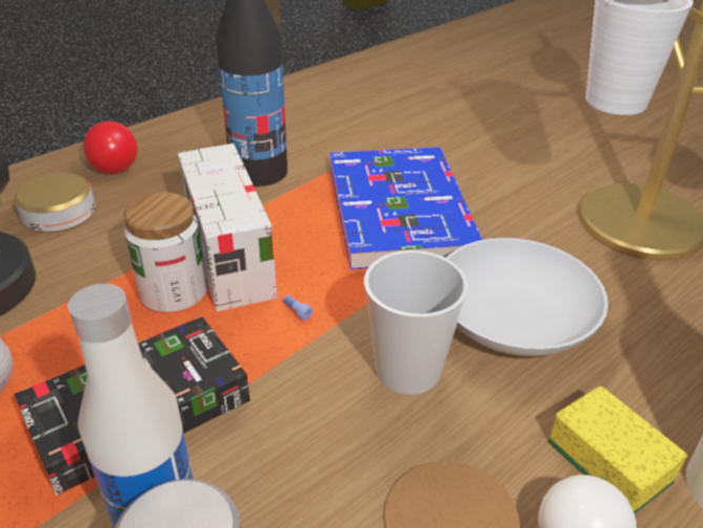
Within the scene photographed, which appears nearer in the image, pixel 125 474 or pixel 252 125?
pixel 125 474

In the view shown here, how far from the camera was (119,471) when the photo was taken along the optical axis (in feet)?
1.42

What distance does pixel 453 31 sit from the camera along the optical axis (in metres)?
1.36

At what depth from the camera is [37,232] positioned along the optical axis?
0.83 m

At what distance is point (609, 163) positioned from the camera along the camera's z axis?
3.182ft

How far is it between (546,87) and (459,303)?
70.9 centimetres

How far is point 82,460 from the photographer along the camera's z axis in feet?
1.81

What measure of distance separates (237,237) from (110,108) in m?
2.04

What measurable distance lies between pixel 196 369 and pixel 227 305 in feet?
0.40

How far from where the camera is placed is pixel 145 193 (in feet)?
2.94

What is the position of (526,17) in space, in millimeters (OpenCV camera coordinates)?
(354, -498, 1427)

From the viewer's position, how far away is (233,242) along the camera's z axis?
680 mm

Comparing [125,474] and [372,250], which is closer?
[125,474]

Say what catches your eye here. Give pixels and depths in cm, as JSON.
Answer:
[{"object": "can", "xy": [54, 202], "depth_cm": 81.5}, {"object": "jar", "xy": [165, 251], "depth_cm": 67.0}, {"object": "bowl", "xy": [527, 297], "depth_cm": 74.2}, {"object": "ball", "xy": [110, 148], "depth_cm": 88.8}]

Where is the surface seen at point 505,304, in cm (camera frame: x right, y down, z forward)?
(16.0, 4.2, 73.3)

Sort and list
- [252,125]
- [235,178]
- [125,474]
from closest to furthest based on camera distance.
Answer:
1. [125,474]
2. [235,178]
3. [252,125]

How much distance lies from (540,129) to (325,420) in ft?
2.05

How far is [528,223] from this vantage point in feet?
2.81
